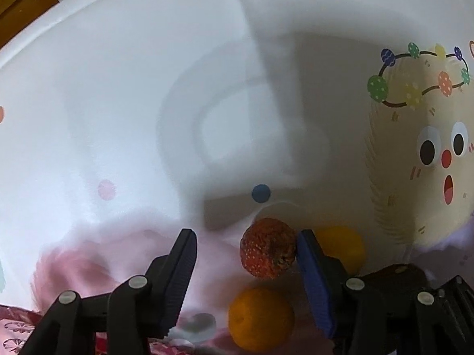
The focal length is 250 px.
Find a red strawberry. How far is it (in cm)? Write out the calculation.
Pixel: (267, 251)
Edges: (266, 279), (269, 217)
Size in pixels = √((269 - 266)² + (279 - 217)²) = 62 px
Actual size ≈ 3.3 cm
Distance from the camera = focal length × actual size / size in pixels = 250 × 3.3 / 62 = 13.3 cm
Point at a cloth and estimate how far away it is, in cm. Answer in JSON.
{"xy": [163, 82], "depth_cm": 12.3}
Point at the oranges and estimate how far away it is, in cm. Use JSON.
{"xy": [259, 320], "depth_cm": 11.8}
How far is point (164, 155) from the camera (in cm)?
13.0
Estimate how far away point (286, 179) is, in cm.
13.8
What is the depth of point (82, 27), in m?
0.11
